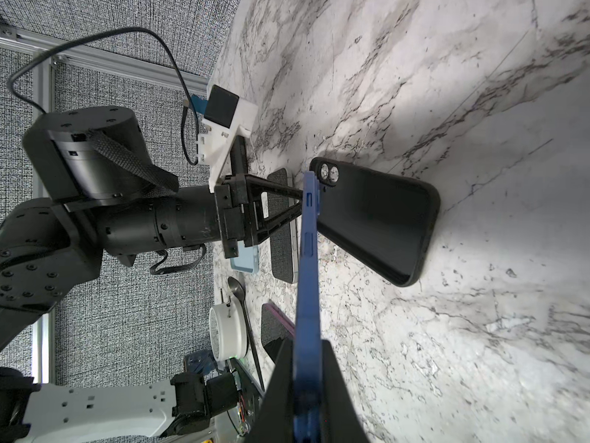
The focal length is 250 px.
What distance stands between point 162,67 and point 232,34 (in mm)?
340

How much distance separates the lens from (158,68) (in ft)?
2.481

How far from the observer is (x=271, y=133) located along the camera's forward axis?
0.385 m

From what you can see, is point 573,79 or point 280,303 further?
point 280,303

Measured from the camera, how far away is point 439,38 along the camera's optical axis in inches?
6.15

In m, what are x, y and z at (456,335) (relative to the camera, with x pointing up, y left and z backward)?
(-0.068, -0.104, -0.156)

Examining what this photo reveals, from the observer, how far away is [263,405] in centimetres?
6.5

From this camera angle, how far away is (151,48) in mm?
686

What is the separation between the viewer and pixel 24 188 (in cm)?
63.8

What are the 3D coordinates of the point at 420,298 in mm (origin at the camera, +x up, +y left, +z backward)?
(-52, -92, -177)

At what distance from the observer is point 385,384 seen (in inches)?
8.22

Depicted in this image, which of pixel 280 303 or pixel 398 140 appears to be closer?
pixel 398 140

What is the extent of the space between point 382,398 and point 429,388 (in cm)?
5.3

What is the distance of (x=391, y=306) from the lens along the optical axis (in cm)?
20.0

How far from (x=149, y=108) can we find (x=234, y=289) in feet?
2.028

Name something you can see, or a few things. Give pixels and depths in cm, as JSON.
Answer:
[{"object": "blue phone", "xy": [308, 268], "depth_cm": 9.6}]

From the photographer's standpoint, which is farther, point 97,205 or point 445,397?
point 97,205

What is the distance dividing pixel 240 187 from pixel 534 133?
20.9cm
